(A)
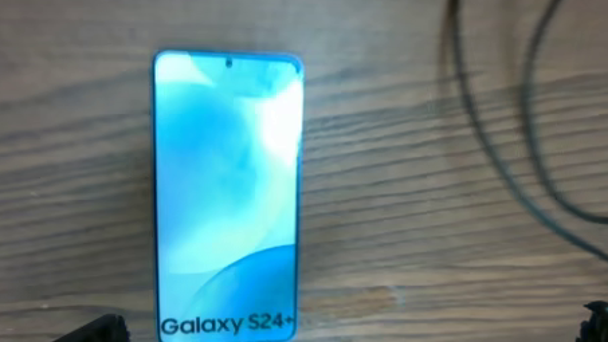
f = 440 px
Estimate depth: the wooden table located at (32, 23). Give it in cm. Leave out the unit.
22.2
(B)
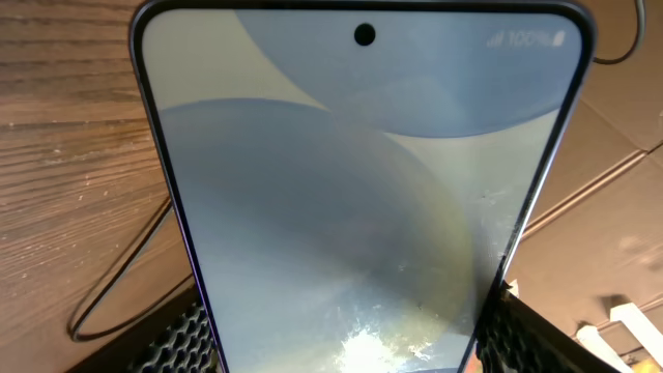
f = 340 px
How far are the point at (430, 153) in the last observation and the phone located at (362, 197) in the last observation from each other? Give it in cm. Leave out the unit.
1.6
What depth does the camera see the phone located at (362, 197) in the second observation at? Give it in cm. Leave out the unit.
7.1
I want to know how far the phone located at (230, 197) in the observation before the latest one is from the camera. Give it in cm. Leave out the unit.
23.3
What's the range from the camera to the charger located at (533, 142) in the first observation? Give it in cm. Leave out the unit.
26.5
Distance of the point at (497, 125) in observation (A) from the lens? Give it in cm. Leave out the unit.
26.1
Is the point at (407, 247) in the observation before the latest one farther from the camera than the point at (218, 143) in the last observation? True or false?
True
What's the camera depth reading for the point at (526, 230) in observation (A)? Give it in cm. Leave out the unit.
27.1
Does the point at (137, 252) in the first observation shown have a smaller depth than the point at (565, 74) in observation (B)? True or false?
False
